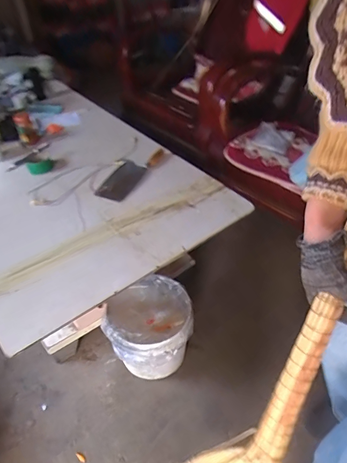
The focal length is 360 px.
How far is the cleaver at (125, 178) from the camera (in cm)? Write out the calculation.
Endpoints: (160, 148), (109, 200)
Real span ~ 25.5 cm
Span in pixels = sqrt((160 - 109)**2 + (200 - 148)**2) = 73 px
Distance from the camera = focal length * real span / span in pixels = 360 * 25.5 / 73 = 125.8 cm
